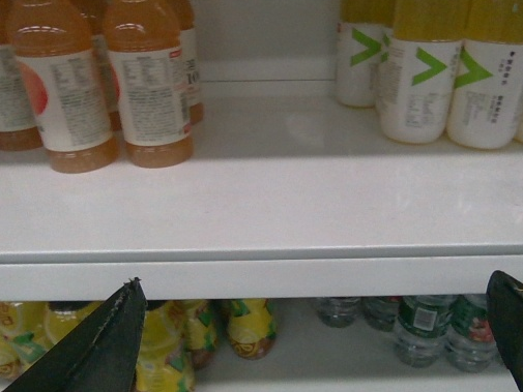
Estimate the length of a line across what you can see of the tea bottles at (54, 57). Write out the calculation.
Actual size ≈ 5.8 cm
Opposite edges: (19, 68), (91, 46)
Apparent size = √((91 - 19)² + (68 - 46)²) = 75 px
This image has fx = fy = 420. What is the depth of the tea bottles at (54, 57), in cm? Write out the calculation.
Distance = focal length · actual size / apparent size = 420 · 5.8 / 75 = 32.5 cm
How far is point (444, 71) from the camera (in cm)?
37.3
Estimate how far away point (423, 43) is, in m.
0.364
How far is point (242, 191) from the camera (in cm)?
34.4
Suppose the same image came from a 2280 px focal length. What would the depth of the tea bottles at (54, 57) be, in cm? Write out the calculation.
Distance = focal length · actual size / apparent size = 2280 · 5.8 / 75 = 176.3 cm
